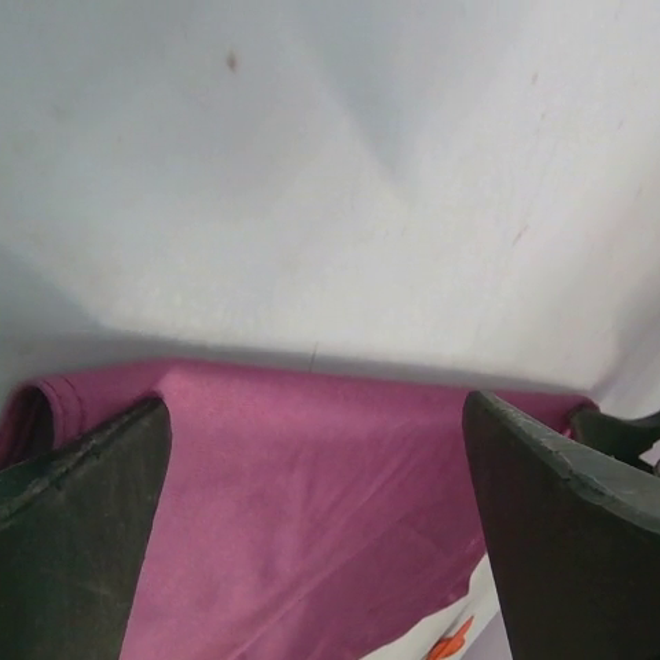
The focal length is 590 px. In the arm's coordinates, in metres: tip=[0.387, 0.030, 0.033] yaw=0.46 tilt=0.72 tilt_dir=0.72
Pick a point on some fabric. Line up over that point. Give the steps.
Fabric: pixel (315, 546)
Where the gripper would land: (248, 352)
Error right in the image ~ 0.025 m
Error up in the image ~ -0.136 m
Image right, in the arm's axes = (cos(yaw), sin(yaw)) = (cos(0.46), sin(0.46)) = (0.896, 0.444)
Image up, in the arm's axes = (-sin(yaw), cos(yaw)) = (-0.444, 0.896)
Move = error right * image right + error up * image up = 0.025 * (0.896, 0.444) + (-0.136) * (-0.444, 0.896) = (0.083, -0.111) m
Goal = tip + move = (0.387, 0.030) + (0.083, -0.111) = (0.470, -0.081) m
Distance to move = sqrt(0.083**2 + (-0.111)**2) = 0.139 m
Already lined up (within 0.02 m)? 0.139 >= 0.02, so no
